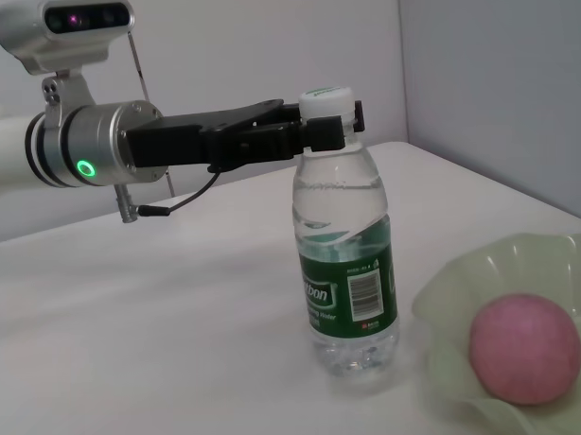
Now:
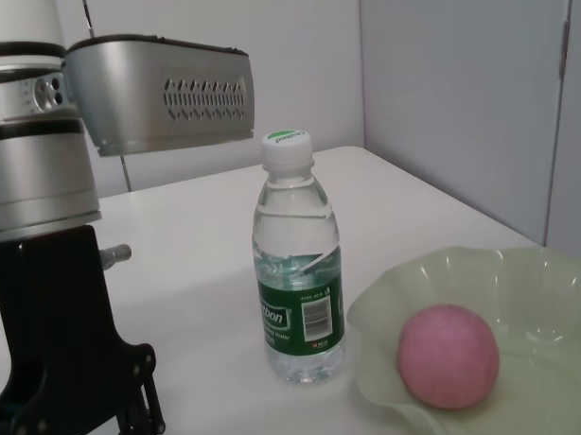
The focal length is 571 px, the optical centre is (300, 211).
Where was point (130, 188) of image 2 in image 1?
[173, 194]
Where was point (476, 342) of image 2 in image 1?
[557, 332]
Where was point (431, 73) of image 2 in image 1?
[480, 58]
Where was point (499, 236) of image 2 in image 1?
[563, 224]
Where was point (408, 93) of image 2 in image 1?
[454, 81]
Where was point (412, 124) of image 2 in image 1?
[459, 114]
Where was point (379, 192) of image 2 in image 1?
[429, 185]
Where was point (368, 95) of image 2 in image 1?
[411, 88]
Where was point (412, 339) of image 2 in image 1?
[485, 331]
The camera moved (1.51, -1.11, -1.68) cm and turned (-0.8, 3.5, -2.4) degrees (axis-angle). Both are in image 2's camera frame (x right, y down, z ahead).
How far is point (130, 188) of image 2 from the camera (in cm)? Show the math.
Match in image 1: (173, 194)
Lens distortion: small
Without the rotation = (173, 194) rotated by (0.8, -3.5, 2.4) degrees = (137, 180)
Disparity in y = 180 - 188 = -8 px, too small to triangulate
Depth ~ 81.5 cm
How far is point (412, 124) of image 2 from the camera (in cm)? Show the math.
Match in image 1: (459, 114)
Lens distortion: small
Without the rotation = (459, 114) rotated by (0.8, -3.5, 2.4) degrees = (426, 113)
Disparity in x = 426 - 412 = 14 px
Pixels from centre = 426 - 300 = 126 px
Depth = (focal length * move right - pixels from centre * move ahead) / disparity = (571 * 1.51 - 126 * (-1.68)) / 14 = (862.21 - (-211.68)) / 14 = 1073.89 / 14 = 76.7 cm
